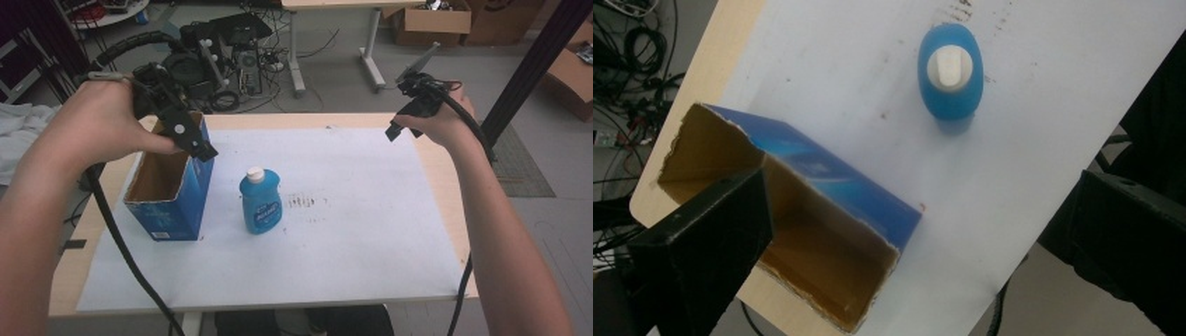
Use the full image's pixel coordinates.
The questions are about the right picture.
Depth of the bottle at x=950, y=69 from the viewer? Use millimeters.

211mm

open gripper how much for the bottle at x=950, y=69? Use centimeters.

5.0cm

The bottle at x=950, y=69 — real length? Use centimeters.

8.0cm

